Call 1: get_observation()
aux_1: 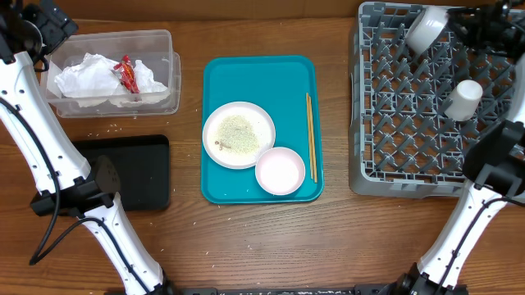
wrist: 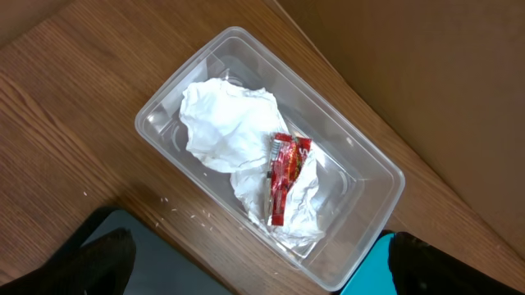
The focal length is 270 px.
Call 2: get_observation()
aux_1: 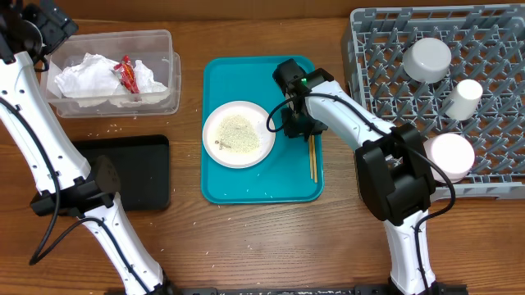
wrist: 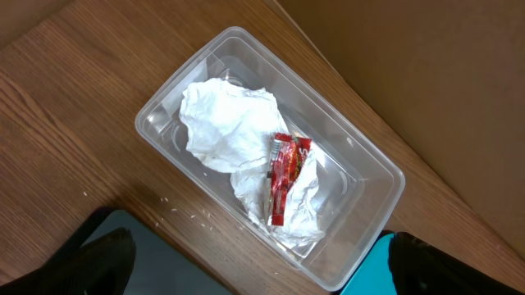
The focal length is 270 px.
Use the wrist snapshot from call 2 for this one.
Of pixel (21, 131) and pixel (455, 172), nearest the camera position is pixel (21, 131).
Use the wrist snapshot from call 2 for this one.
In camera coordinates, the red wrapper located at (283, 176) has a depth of 15.3 inches.
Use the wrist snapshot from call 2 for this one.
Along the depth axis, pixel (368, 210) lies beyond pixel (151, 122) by 2.2 inches.
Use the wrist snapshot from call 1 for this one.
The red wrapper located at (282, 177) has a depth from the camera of 15.3 inches.
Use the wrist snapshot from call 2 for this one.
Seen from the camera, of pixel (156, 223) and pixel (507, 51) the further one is pixel (156, 223).
